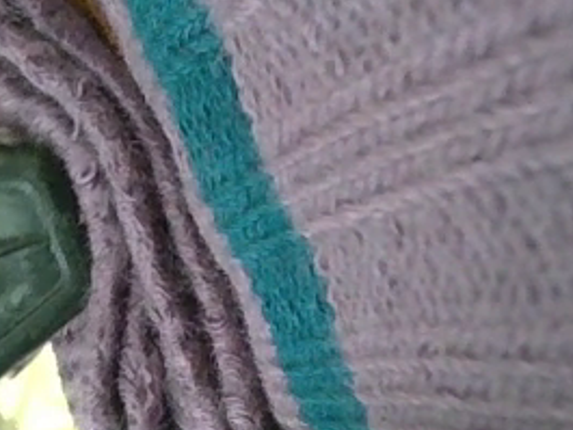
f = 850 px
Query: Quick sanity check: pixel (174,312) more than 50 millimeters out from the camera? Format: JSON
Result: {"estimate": true}
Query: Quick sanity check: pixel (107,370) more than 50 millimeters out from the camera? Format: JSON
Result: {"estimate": true}
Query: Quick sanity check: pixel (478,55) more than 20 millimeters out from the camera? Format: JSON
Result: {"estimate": true}
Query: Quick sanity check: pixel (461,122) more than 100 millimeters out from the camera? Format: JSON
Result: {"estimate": false}
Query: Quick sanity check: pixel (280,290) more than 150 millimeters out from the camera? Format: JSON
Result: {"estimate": false}
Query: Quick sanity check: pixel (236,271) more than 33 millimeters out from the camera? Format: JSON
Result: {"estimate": true}
